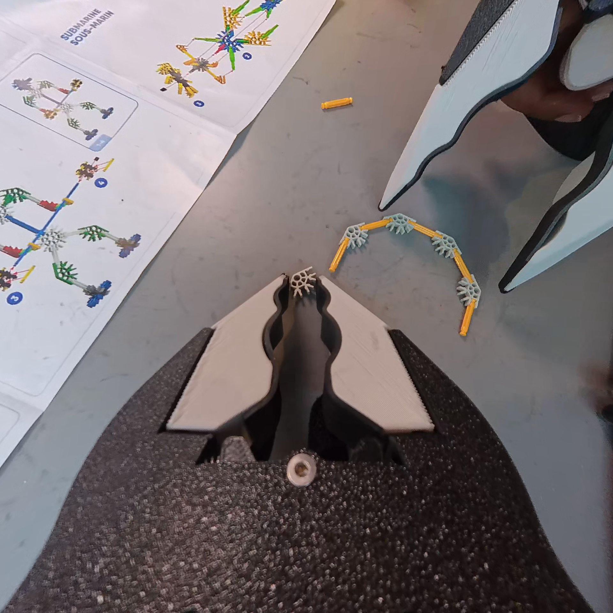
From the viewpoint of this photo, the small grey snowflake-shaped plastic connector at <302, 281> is 15.5 cm away.
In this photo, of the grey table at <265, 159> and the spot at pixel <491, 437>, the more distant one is the grey table at <265, 159>.
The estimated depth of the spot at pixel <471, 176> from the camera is 19.9 cm.
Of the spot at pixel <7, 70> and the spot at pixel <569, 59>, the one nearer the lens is the spot at pixel <569, 59>.
